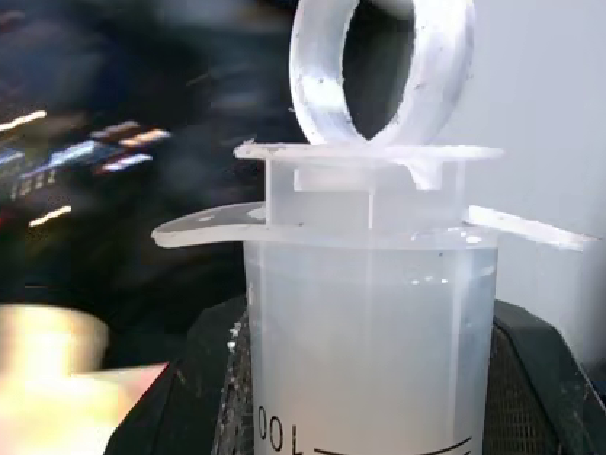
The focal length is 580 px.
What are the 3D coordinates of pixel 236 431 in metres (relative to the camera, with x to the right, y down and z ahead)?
(-0.009, 0.026, 0.071)

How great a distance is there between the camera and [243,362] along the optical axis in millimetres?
81

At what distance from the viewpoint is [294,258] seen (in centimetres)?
7.5

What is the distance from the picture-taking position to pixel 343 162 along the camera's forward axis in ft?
0.243

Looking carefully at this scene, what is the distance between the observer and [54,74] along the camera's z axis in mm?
863

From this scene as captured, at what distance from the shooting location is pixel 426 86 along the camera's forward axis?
0.080 metres

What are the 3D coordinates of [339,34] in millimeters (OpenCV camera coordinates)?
(5, -28, 86)

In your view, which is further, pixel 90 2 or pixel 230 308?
pixel 90 2

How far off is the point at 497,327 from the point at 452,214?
2.0cm

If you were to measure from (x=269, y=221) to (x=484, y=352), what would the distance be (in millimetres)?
35

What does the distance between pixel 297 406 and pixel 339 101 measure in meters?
0.046

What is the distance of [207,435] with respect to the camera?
0.064m

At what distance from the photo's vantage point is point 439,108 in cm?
8.1

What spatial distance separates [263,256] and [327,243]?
0.010 m

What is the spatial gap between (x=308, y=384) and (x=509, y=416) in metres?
0.028

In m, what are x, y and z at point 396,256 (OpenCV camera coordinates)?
(0.012, 0.004, 0.072)

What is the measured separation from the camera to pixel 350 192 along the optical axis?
7.4 centimetres

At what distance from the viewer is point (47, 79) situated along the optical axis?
2.831ft

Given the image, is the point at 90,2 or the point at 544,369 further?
the point at 90,2

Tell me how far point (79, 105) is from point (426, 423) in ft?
2.958
